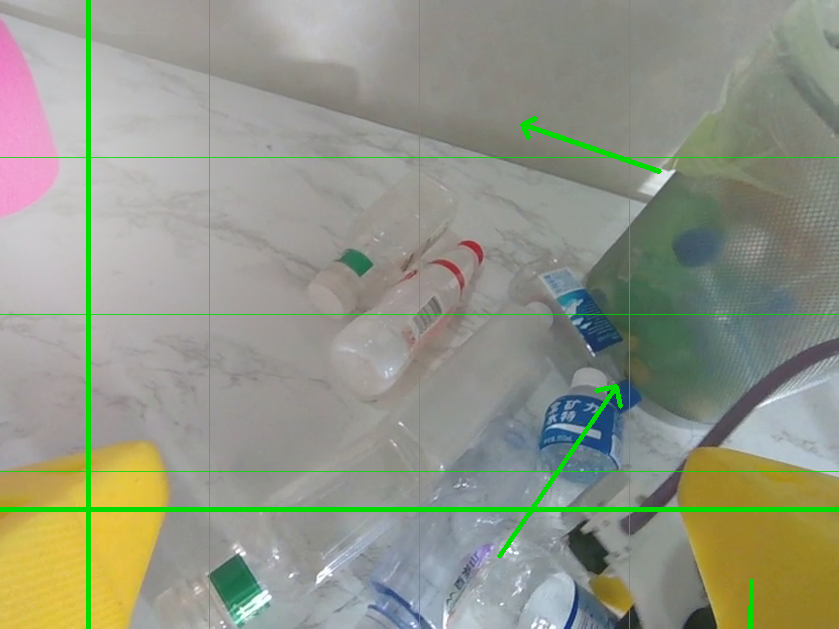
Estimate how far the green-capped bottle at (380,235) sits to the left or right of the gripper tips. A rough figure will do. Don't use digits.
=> Left: thirty-nine millimetres
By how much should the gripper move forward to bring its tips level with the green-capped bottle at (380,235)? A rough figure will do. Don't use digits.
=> Three hundred forty-three millimetres
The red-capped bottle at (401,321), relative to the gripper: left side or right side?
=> Left
